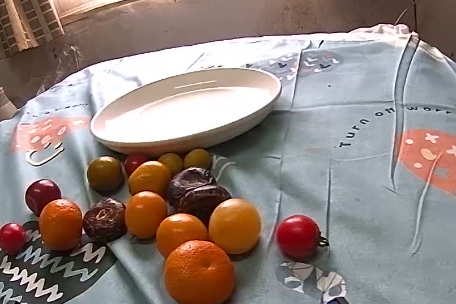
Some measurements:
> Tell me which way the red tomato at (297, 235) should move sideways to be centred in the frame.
left
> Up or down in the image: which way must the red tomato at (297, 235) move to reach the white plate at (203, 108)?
up
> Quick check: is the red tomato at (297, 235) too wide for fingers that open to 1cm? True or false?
true
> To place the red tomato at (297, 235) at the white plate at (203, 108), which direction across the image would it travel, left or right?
left
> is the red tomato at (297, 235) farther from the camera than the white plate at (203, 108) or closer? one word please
closer
